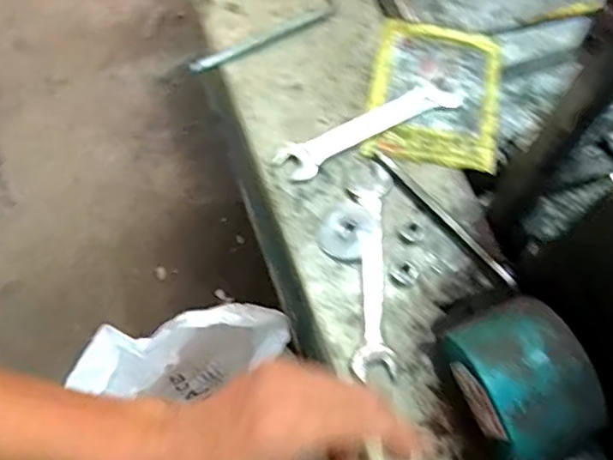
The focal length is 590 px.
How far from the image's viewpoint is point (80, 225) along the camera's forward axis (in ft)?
4.907

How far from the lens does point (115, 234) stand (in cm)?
148.9

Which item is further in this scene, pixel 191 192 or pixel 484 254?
pixel 191 192

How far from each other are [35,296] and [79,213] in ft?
0.731

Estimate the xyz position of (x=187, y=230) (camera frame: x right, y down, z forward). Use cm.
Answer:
(-29.1, 0.1, 147.2)

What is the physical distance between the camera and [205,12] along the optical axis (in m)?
0.564

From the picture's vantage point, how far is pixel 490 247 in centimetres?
47.3

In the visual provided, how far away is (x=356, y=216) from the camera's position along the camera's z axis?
1.597 ft

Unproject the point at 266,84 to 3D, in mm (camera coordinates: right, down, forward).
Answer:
(-36, -131, 535)

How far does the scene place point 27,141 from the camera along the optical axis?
5.205 ft

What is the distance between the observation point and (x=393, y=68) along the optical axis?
0.537 m

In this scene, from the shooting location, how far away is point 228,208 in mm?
1464

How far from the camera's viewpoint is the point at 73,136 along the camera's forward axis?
5.245ft

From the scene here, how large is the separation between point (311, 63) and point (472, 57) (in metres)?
0.152

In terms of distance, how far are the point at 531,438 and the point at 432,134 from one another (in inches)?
10.39

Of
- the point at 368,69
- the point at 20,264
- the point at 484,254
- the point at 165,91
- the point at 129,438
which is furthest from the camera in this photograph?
the point at 165,91

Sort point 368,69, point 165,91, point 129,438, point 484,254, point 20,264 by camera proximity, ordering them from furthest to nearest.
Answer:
point 165,91, point 20,264, point 368,69, point 484,254, point 129,438

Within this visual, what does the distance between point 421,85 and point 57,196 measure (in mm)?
1229

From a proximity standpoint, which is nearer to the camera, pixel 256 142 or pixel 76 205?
pixel 256 142

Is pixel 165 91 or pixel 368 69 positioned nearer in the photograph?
pixel 368 69

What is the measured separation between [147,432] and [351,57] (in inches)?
14.94

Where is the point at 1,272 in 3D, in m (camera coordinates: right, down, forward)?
(-0.732, 0.102, 1.466)

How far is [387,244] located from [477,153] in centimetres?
11.8
